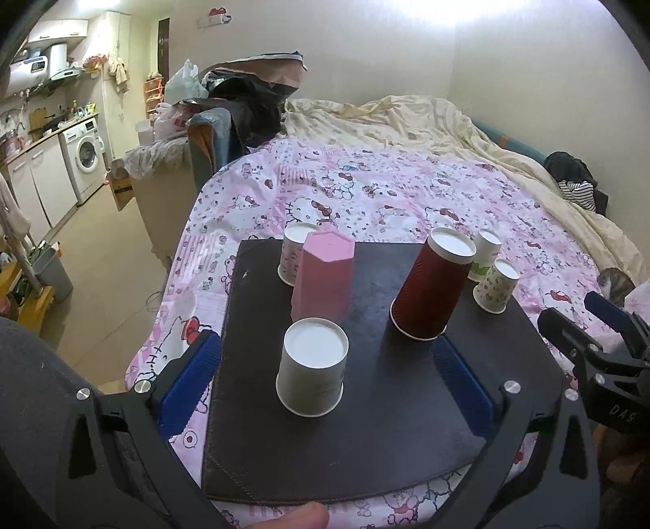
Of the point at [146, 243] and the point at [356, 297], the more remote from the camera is the point at [146, 243].
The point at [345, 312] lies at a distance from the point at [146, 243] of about 54.8 inches.
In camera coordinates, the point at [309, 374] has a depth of 6.9 inches.
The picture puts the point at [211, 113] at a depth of 19.6 inches.
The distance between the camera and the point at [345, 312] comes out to 11.1 inches.
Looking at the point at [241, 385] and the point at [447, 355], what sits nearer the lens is the point at [447, 355].
